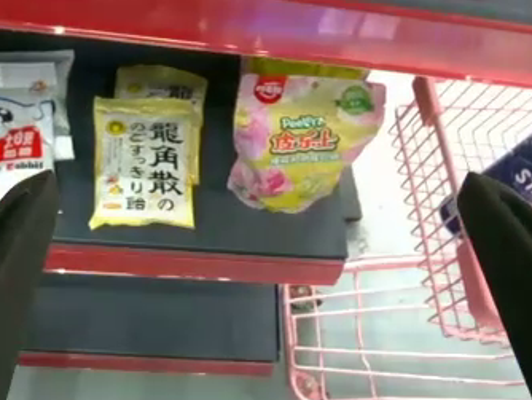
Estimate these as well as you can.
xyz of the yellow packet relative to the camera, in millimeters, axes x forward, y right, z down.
(702, -98, -109)
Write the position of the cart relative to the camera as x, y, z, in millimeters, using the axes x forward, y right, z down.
(1135, 337, 343)
